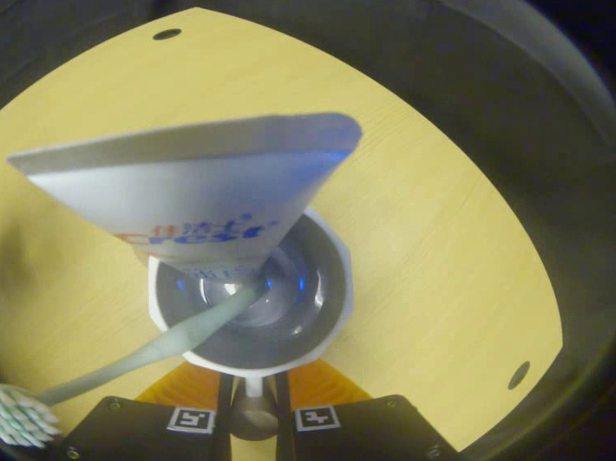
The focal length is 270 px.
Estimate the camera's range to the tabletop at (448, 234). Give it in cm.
Approx. 24.2 centimetres
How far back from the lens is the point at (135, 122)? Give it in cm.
Approx. 21.1 centimetres
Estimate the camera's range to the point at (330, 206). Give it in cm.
Approx. 22.3 centimetres
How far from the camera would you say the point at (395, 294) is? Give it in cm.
Approx. 20.7 centimetres
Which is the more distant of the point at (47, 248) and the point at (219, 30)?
The point at (219, 30)
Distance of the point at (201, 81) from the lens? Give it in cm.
Approx. 25.0 centimetres
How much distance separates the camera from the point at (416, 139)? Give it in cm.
Approx. 28.2 centimetres
